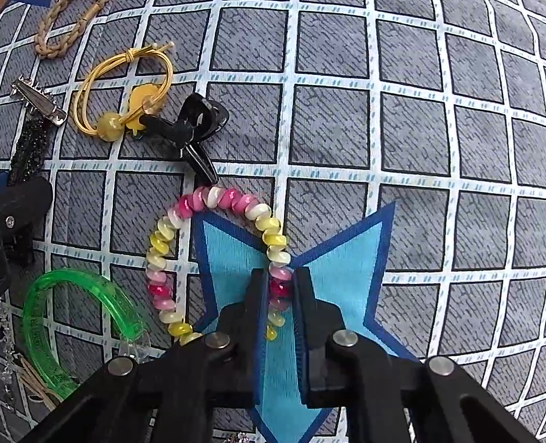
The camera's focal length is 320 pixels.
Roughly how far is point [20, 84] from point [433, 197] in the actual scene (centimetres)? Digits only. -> 24.0
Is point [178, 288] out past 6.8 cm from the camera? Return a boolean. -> True
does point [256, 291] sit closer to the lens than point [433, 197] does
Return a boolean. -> True
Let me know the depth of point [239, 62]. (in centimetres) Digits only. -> 13.3
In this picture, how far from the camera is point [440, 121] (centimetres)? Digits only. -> 13.0
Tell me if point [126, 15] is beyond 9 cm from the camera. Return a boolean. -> True
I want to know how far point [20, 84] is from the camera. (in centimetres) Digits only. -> 13.4
